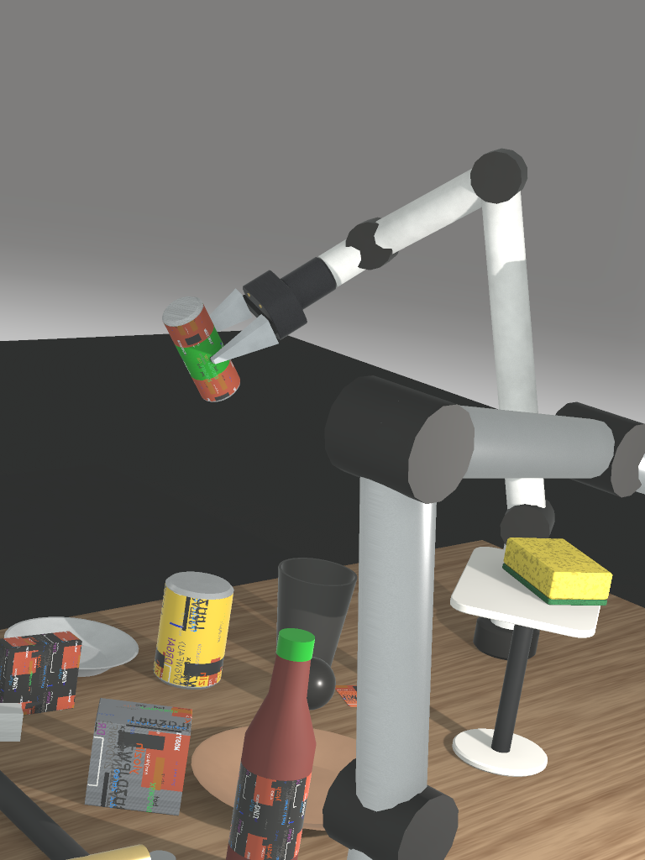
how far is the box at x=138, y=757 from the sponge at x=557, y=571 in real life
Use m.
Approx. 0.45m
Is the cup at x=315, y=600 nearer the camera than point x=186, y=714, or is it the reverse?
Point x=186, y=714
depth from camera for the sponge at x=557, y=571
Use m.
Approx. 1.72m
